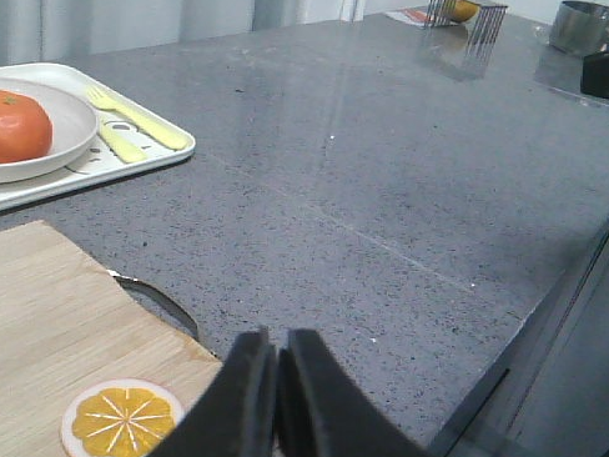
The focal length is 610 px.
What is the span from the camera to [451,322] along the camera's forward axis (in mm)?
443

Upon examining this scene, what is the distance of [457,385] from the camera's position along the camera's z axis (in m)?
0.389

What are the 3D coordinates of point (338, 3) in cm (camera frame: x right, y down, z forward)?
(6.7, -44.7, 122.3)

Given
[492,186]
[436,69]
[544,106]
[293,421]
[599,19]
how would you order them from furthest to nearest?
[599,19]
[436,69]
[544,106]
[492,186]
[293,421]

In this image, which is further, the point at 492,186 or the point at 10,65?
the point at 10,65

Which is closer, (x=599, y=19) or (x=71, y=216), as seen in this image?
(x=71, y=216)

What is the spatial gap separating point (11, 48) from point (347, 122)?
41.6 centimetres

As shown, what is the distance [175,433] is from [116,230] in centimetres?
40.8

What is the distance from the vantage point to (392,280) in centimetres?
47.5

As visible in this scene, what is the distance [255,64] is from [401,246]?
479mm

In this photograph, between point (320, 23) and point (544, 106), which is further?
point (320, 23)

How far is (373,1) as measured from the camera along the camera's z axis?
1.331 m

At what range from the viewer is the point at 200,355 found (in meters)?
0.347

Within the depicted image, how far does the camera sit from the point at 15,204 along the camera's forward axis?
46.1 centimetres

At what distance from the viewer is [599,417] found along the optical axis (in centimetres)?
120.9

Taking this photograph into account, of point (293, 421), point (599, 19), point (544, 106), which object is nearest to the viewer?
point (293, 421)

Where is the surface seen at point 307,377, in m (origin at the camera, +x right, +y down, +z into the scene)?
(0.000, 0.024, 0.101)

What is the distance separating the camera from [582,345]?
1170mm

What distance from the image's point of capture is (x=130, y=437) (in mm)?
292

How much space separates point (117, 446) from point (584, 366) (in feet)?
3.605

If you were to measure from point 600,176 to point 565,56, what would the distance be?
656 mm

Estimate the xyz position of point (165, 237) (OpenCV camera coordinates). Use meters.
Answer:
(-0.108, 0.007, 0.470)

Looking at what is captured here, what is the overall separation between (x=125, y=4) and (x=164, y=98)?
221mm
